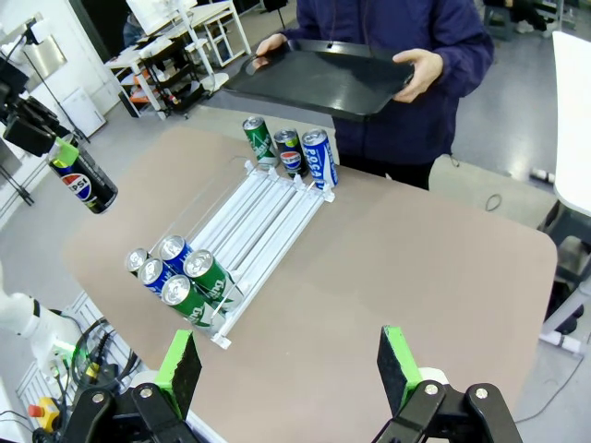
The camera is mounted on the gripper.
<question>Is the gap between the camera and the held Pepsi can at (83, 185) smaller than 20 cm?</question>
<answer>No</answer>
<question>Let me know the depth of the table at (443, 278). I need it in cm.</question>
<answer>53.5 cm</answer>
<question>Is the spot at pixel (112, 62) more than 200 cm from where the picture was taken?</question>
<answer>Yes</answer>
